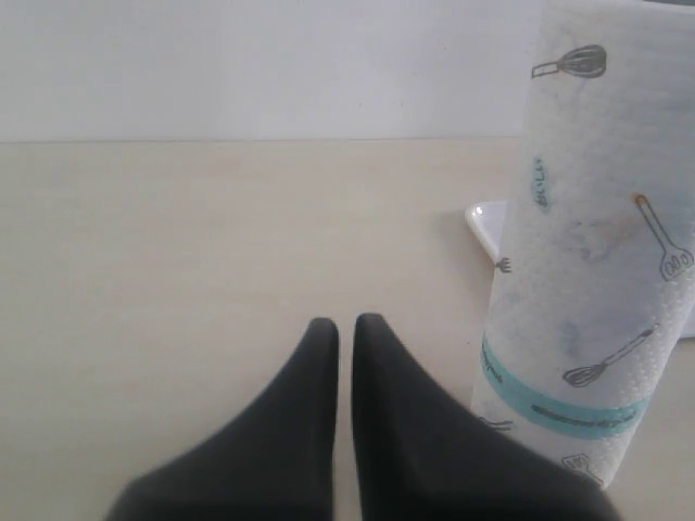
Q1. which one is more distant the spot at pixel (442, 103) or the spot at pixel (156, 424)
Use a full sentence.
A1. From the camera's viewpoint, the farther of the spot at pixel (442, 103) and the spot at pixel (156, 424) is the spot at pixel (442, 103).

Q2. Find the roll. Give the pixel, then the depth in inches.
A2. (592, 250), 7.8 inches

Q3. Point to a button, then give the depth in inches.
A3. I can't see the button here.

Q4. The spot at pixel (154, 208) — depth (inches)? Use a full sentence.
A4. From where the picture was taken, the spot at pixel (154, 208) is about 20.4 inches away.

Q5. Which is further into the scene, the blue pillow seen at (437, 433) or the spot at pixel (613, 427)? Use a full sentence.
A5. I'd need a view that shows the blue pillow, and this one doesn't.

